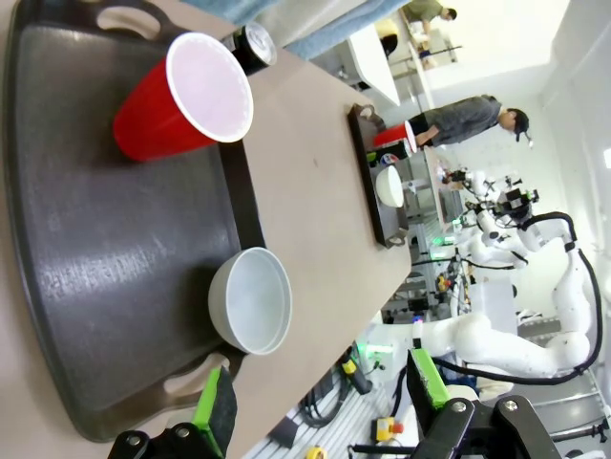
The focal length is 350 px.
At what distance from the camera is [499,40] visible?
303.9 centimetres

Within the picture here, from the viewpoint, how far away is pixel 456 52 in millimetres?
3317

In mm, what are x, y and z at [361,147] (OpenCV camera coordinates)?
(166, -233, 876)

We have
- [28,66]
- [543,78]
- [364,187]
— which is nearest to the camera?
[28,66]

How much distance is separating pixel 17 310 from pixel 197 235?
0.213 meters

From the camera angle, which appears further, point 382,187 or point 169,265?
point 382,187

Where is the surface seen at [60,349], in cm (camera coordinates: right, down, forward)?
(-18.7, 8.9, 21.9)

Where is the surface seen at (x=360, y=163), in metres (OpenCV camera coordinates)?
(0.166, -0.193, 0.896)

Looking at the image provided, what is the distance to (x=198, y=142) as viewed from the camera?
10.22 inches

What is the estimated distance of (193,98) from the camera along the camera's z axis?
293 millimetres

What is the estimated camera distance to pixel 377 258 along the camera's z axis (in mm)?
920

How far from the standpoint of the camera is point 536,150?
11.450 ft

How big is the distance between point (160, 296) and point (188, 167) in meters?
0.149

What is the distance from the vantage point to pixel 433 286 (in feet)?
10.296

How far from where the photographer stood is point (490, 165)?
12.338ft

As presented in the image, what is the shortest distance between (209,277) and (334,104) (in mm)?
613

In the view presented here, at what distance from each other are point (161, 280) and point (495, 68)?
4182 millimetres

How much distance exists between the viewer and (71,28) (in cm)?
24.0

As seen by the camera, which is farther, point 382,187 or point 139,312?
point 382,187

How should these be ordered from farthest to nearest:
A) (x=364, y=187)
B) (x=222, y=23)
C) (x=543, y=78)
(x=543, y=78), (x=364, y=187), (x=222, y=23)

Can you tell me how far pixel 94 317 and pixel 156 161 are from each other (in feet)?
0.554

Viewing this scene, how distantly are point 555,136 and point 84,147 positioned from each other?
15.410ft
